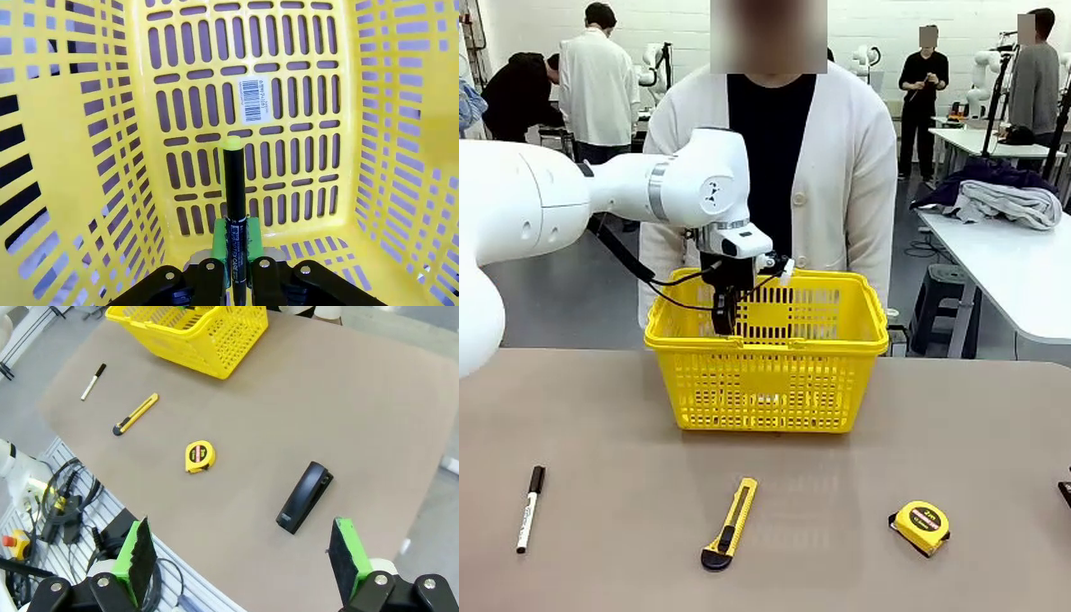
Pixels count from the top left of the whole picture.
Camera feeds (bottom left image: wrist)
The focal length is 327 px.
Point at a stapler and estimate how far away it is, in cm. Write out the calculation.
Pixel: (305, 496)
Opposite edges: (283, 527), (324, 467)
Size in pixels = √((324 − 283)² + (527 − 467)²) = 73 px
Physical size ≈ 11.3 cm
Depth = focal length × physical size ÷ size in pixels = 327 × 11.3 ÷ 73 = 50.6 cm
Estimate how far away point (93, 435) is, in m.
0.813
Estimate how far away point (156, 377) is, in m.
0.835
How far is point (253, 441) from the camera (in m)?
0.627
